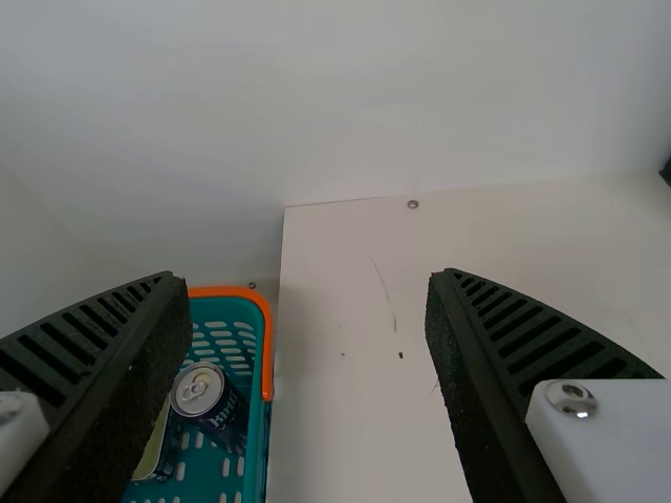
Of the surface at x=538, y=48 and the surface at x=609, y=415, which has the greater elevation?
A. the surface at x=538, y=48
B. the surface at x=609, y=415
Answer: B
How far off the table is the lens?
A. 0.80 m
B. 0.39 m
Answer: B
